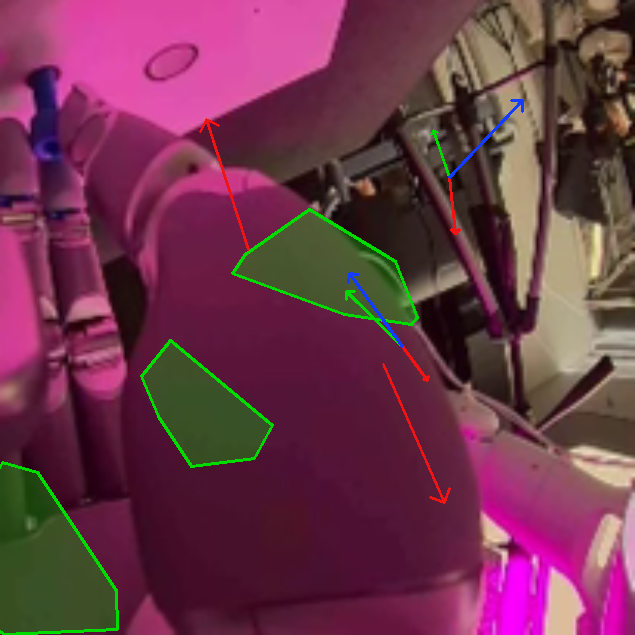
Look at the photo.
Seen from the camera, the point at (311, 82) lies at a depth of 26.9 cm.
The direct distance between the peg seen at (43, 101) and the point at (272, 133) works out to 26.7 cm.
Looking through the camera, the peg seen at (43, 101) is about 9.4 cm away.
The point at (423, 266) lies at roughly 171.1 cm from the camera.
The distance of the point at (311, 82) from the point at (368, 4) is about 8.3 cm.
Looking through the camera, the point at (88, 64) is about 10.5 cm away.
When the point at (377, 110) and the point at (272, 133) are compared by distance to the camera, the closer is the point at (272, 133).
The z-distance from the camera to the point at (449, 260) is 168.9 cm.
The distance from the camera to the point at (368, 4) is 19.4 cm.
